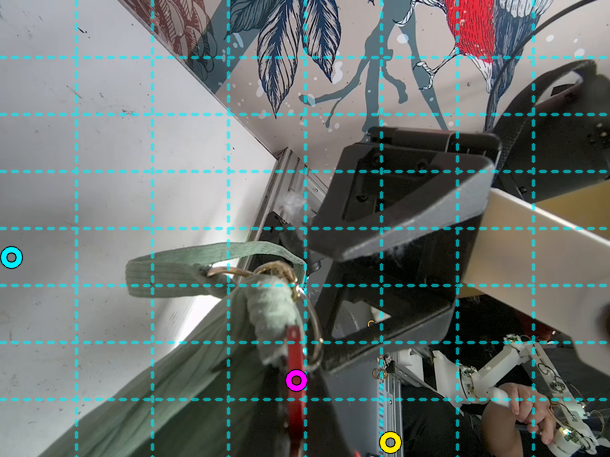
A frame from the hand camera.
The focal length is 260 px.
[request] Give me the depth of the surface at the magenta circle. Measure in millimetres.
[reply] 74 millimeters.
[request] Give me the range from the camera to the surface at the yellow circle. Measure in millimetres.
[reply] 648 millimeters.
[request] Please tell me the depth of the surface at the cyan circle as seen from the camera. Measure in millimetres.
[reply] 266 millimeters.
